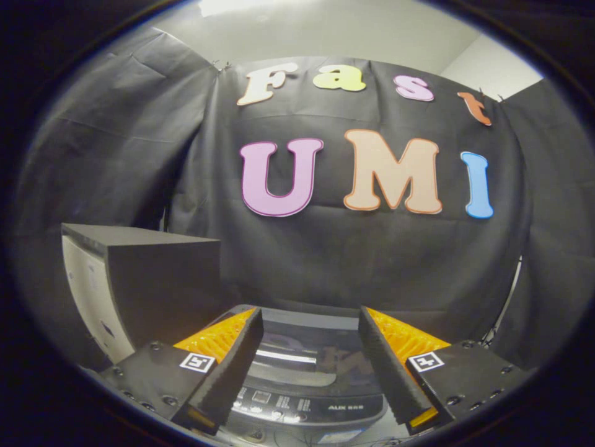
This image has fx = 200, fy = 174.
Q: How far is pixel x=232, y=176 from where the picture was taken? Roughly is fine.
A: About 0.69m.
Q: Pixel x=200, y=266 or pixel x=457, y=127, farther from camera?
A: Pixel x=457, y=127.
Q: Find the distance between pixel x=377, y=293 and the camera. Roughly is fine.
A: About 0.57m.
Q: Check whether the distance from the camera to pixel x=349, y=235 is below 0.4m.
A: No.
